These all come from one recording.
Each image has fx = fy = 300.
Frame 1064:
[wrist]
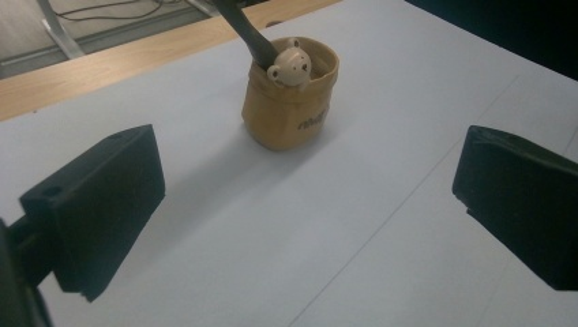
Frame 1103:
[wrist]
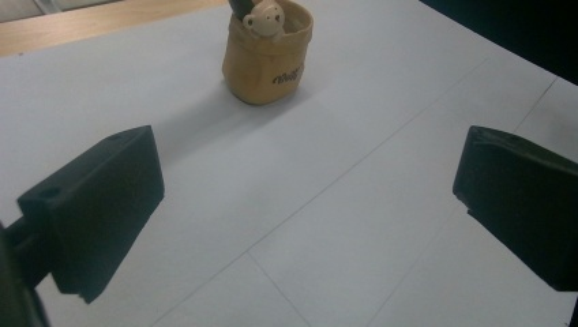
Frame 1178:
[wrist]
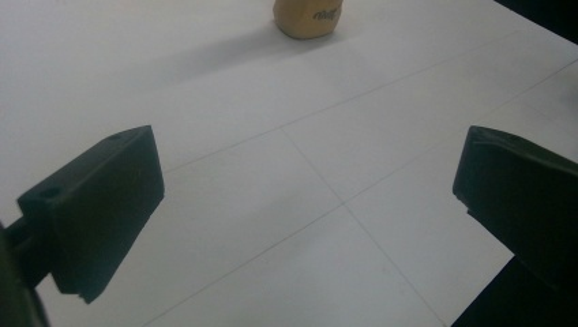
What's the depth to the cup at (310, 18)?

34.6 centimeters

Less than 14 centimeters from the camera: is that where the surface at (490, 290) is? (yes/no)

no

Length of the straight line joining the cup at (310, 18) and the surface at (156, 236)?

28.8 centimeters

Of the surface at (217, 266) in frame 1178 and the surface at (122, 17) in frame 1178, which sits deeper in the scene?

the surface at (122, 17) in frame 1178

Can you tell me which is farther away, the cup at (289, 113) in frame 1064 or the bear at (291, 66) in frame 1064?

the cup

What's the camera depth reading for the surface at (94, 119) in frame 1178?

24.9 centimeters

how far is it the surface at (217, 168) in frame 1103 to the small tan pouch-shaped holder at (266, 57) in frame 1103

10.7 centimeters

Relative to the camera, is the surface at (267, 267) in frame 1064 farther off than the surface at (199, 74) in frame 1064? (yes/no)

no

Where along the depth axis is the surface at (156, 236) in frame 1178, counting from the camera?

19.9 centimeters

